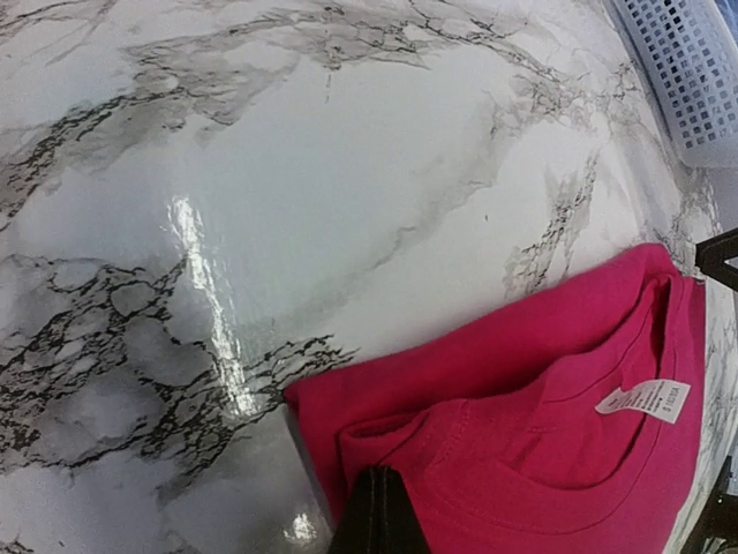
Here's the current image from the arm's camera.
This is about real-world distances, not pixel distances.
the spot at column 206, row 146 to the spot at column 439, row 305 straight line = 9cm
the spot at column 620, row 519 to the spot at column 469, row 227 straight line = 20cm
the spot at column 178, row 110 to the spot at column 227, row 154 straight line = 2cm
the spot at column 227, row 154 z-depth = 11cm
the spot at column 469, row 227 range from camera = 15cm
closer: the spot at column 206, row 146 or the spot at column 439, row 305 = the spot at column 206, row 146
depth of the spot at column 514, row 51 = 18cm
